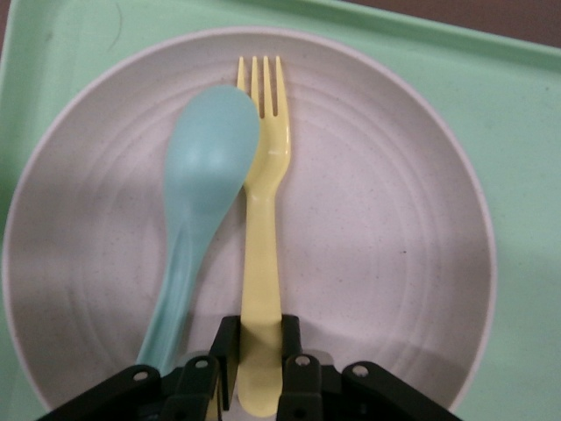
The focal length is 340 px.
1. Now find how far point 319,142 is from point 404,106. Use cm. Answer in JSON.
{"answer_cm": 3.8}
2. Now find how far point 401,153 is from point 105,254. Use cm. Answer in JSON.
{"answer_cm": 13.9}
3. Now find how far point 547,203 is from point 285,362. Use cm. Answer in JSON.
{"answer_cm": 14.1}
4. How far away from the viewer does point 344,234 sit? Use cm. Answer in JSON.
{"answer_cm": 15.5}
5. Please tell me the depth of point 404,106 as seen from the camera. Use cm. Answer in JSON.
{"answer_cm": 13.9}
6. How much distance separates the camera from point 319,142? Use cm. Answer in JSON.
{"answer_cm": 15.0}
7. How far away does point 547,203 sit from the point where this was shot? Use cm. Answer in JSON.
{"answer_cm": 15.8}
